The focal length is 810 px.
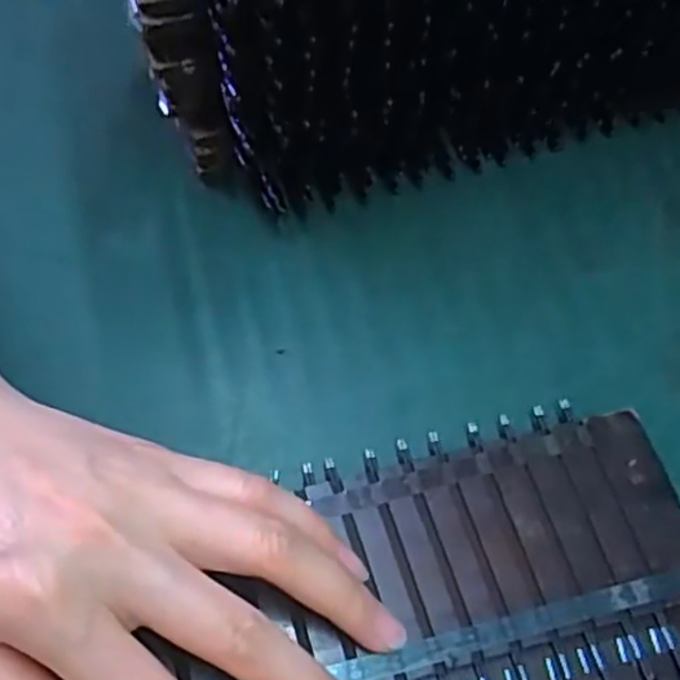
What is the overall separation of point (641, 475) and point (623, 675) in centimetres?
6.4

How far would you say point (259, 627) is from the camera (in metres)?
0.201

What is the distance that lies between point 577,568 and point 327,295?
12.6cm

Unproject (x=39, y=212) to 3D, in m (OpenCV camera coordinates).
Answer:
(-0.115, -0.048, 0.310)

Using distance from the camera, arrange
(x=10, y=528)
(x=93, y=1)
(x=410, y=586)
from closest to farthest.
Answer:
(x=10, y=528)
(x=410, y=586)
(x=93, y=1)

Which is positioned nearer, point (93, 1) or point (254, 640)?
point (254, 640)

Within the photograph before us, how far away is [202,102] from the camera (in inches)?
11.35

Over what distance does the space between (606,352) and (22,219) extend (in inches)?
8.68

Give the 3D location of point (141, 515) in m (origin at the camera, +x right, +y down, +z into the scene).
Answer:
(-0.053, 0.046, 0.207)

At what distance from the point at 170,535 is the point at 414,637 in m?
0.080

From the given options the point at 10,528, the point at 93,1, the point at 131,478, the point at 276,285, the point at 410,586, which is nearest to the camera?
the point at 10,528

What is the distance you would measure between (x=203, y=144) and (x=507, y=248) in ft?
0.390

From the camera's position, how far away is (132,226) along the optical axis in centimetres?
31.1

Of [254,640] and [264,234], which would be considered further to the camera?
[264,234]

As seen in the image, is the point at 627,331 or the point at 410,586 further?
the point at 627,331

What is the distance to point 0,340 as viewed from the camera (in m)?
0.282

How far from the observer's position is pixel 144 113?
1.099 ft

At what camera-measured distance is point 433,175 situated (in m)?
0.329

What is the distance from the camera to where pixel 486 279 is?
1.023ft

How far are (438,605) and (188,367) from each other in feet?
0.391

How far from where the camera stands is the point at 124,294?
30.0cm

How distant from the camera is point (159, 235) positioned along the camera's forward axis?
0.310 metres

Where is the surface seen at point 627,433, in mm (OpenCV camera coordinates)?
(94, 32, 276)
